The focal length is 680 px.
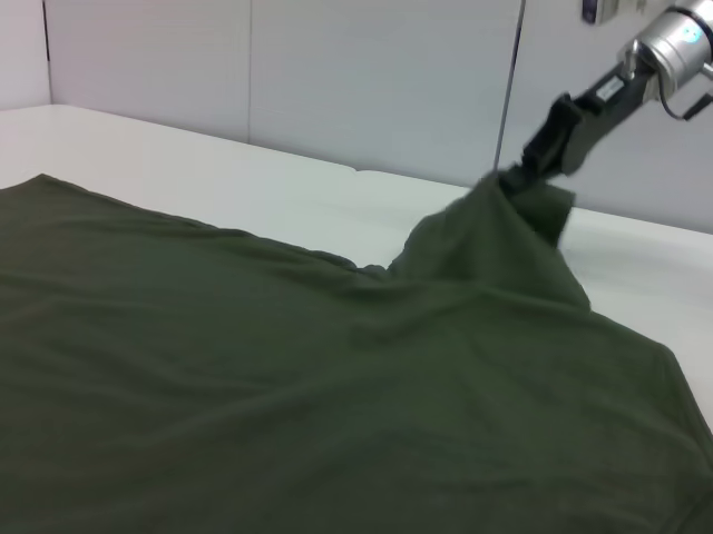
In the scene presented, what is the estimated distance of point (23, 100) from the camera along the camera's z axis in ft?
3.73

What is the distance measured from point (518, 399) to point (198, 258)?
12.24 inches

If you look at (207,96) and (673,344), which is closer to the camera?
(673,344)

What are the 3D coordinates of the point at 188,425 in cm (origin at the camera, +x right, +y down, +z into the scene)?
(-8.8, 8.5, 37.6)

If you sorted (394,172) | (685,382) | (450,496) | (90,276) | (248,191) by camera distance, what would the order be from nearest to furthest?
1. (450,496)
2. (685,382)
3. (90,276)
4. (248,191)
5. (394,172)

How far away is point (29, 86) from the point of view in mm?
1138

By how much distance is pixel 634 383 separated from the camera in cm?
45.3

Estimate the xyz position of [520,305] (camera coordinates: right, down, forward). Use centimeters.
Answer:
(13.9, 2.7, 55.0)

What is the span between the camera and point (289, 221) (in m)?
0.72

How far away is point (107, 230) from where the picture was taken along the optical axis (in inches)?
25.54

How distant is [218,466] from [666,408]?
278mm

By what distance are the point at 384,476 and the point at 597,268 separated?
39.7cm

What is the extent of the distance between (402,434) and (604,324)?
0.23 m

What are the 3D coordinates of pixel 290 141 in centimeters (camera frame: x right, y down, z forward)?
(-8.8, -19.5, 101.7)

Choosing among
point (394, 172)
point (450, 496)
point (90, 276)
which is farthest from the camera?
point (394, 172)

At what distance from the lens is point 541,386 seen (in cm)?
44.2

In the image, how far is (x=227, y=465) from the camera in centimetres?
34.8

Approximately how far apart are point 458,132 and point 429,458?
24.20 inches

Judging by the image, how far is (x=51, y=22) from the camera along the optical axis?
3.689 feet

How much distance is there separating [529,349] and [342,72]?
0.58 m

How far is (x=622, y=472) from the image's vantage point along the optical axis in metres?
0.37

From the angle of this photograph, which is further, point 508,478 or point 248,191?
point 248,191
